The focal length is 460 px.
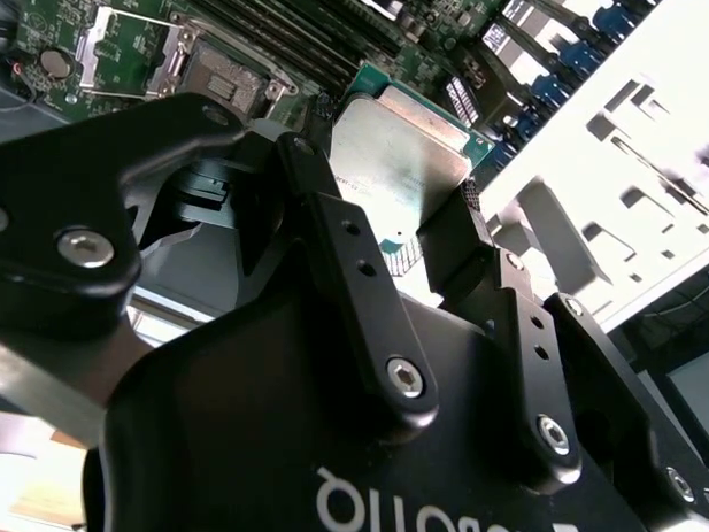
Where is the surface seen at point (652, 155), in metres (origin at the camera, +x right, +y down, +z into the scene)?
(0.267, -0.099, 0.405)

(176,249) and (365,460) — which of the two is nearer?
(365,460)

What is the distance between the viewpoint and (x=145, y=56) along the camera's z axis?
342mm

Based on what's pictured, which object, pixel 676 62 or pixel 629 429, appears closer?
pixel 629 429

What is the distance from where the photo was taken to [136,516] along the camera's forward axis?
5.1cm

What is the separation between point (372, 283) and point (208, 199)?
5.0 cm

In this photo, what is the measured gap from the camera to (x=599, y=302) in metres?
0.329

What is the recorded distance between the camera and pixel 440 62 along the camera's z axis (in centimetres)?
34.4

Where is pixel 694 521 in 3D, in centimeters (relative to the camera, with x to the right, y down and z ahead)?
(6.4, 4.8, 8.5)

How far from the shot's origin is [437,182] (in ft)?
0.490

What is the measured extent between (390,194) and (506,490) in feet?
0.323

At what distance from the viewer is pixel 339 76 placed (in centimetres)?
34.7

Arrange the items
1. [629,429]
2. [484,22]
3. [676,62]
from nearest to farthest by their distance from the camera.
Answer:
[629,429] < [484,22] < [676,62]

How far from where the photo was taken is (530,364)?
90 mm

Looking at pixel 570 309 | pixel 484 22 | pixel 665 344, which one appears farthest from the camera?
pixel 665 344

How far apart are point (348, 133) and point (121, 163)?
7.4 cm

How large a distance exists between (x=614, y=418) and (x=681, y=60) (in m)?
0.379

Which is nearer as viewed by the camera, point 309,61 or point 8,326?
point 8,326

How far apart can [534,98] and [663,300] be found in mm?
1788

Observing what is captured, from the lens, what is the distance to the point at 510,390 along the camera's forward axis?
85 mm

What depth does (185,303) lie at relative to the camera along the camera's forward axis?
30.4cm

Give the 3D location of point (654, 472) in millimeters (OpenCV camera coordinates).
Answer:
(60, 42, 91)

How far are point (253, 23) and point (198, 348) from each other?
0.323 meters
